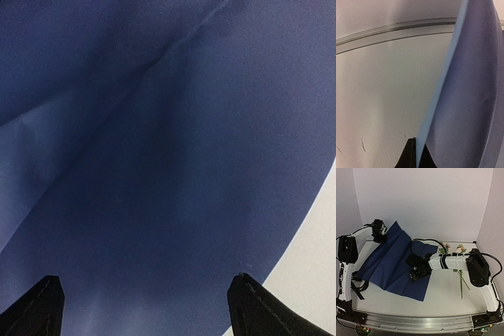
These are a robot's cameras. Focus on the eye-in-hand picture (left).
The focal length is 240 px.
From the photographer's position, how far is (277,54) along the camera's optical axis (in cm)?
19.3

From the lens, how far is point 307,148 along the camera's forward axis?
0.611 ft

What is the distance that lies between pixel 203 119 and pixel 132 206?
0.283 feet

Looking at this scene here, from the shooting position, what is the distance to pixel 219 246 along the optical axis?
172 millimetres

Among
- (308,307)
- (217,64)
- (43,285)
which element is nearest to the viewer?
(43,285)

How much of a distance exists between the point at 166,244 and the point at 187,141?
7.9 centimetres

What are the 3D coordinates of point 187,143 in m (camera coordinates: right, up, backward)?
(0.015, 0.018, -0.184)

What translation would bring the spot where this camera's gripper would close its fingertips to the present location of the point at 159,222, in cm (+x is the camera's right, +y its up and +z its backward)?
(0.0, 1.1, -8.2)

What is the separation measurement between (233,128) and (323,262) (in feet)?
0.421

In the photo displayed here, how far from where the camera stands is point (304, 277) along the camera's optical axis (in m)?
0.144

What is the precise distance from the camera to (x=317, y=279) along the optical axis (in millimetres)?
147

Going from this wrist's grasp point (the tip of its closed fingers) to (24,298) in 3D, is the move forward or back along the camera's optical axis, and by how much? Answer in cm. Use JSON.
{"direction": "back", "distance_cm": 2.7}

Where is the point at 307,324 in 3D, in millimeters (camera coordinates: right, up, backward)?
(43, -47, -55)

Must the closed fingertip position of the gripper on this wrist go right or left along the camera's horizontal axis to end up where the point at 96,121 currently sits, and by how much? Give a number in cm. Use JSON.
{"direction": "left", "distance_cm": 4.8}

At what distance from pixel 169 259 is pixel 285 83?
0.178 meters

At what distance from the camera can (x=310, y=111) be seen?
0.630 feet

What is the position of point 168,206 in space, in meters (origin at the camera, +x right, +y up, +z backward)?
(0.000, -0.028, -0.178)

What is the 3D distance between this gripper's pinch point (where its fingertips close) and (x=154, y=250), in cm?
7.7

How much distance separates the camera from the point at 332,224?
150 millimetres

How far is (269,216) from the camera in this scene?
176 mm

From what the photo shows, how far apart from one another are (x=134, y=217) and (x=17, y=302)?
0.376 feet

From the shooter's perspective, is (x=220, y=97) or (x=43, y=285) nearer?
(x=43, y=285)

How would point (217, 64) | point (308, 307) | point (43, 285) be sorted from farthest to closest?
point (217, 64) > point (308, 307) > point (43, 285)

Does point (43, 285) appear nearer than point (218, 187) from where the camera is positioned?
Yes

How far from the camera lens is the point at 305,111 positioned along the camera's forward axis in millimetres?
191

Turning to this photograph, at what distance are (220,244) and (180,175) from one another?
0.198ft

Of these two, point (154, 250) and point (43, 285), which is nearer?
point (43, 285)
